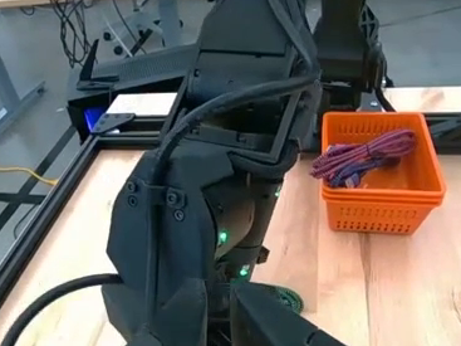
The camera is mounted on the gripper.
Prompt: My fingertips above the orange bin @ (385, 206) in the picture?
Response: No

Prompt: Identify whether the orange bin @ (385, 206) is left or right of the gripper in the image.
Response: Right

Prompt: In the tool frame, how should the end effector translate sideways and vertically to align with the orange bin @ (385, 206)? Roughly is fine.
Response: 19 centimeters to the right, 6 centimeters down

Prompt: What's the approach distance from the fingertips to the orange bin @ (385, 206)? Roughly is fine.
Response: ~30 centimeters

